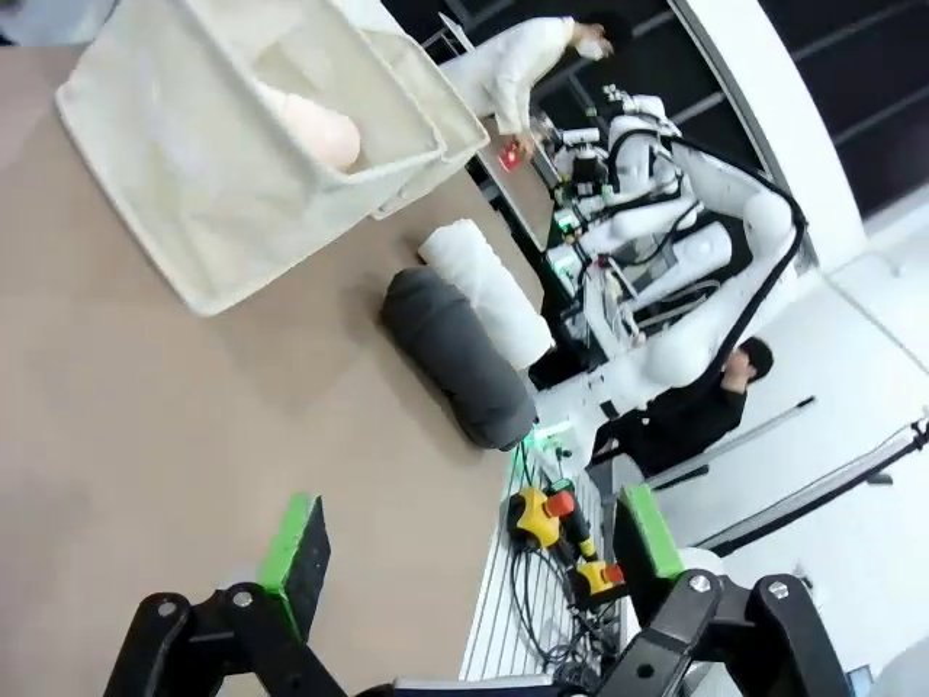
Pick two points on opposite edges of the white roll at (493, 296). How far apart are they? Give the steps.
Real span: about 20.9 cm
Edges: (438, 228), (540, 354)
Span in the image = sqrt((540 - 438)^2 + (354 - 228)^2) = 162 px
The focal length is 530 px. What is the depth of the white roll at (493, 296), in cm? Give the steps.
Depth = focal length * real span / span in the image = 530 * 20.9 / 162 = 68.4 cm
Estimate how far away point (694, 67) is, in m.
3.618
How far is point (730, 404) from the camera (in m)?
2.356
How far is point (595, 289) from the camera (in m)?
2.457
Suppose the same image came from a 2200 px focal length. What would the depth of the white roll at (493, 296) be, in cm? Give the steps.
Depth = focal length * real span / span in the image = 2200 * 20.9 / 162 = 283.8 cm
